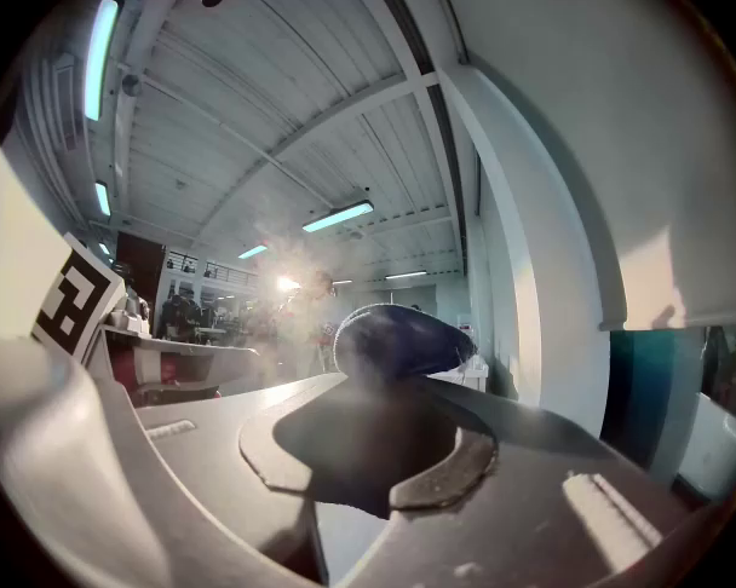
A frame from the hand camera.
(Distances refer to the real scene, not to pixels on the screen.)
Q: Between point (377, 215) and point (511, 356), what's the distance?
A: 250 centimeters.
Q: Depth reading at point (528, 199)?
A: 36 centimeters.
Q: Which is at a greater distance from the camera, point (477, 185) or point (504, 213)?
A: Point (477, 185).
